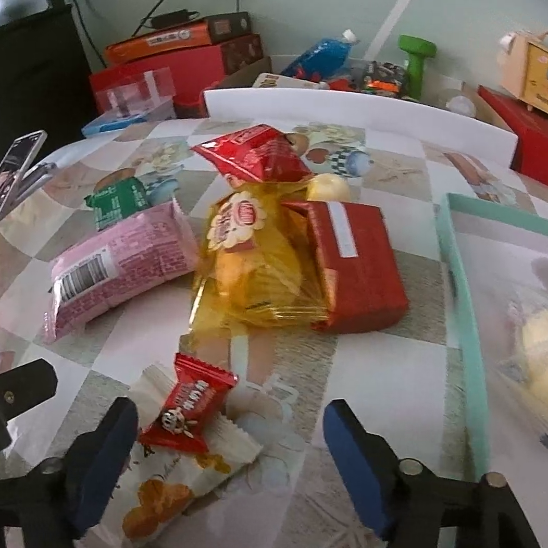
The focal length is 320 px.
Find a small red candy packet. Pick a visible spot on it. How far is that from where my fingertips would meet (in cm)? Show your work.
Where the fingertips would meet: at (229, 404), depth ≈ 12.9 cm
Small red candy packet: at (197, 396), depth ≈ 12.3 cm
Forward = object depth - fingertip depth = 12.3 - 12.9 = -0.6 cm
Right of the fingertips ≈ -1.3 cm
Down from the fingertips ≈ -0.5 cm
Straight-line distance = √(forward² + right² + down²) = √((-0.6)² + (-1.3)² + (-0.5)²) = 1.5 cm
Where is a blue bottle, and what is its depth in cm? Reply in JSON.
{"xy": [324, 58], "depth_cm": 41.6}
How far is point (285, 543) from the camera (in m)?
0.105
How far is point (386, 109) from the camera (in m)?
0.277
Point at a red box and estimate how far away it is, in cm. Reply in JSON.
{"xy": [194, 67], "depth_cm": 41.7}
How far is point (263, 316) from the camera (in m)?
0.142
